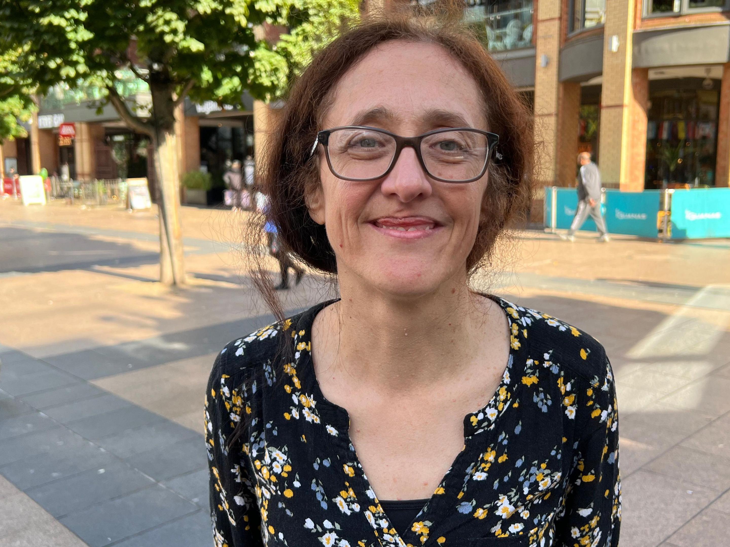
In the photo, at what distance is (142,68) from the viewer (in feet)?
35.1

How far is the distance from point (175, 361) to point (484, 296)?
5.49 m

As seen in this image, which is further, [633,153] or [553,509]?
[633,153]

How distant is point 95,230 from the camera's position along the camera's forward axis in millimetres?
20264

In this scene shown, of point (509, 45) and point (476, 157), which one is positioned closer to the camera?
point (476, 157)

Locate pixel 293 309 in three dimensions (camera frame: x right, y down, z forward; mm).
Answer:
(-841, 425, 8829)

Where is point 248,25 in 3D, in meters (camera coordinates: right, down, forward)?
(-1.54, -3.30, 9.99)

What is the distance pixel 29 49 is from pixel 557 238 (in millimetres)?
10975

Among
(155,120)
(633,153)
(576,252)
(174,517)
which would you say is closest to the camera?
(174,517)

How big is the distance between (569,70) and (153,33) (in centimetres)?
1257

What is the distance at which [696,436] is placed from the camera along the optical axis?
4.72 meters

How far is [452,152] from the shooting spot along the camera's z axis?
147cm

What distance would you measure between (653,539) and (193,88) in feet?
28.3

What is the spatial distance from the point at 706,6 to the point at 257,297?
17.4 meters

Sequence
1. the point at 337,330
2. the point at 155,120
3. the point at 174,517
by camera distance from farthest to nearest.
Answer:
the point at 155,120
the point at 174,517
the point at 337,330

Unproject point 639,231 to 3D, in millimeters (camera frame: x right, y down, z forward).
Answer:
(5801, -891, 15606)

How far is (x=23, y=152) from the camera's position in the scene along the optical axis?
154 ft

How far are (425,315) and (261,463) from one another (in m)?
0.46

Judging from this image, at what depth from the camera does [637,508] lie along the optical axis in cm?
382

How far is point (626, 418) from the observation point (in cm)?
510

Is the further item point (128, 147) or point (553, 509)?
point (128, 147)

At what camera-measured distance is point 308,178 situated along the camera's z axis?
1.68 metres

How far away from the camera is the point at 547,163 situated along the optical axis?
2177mm
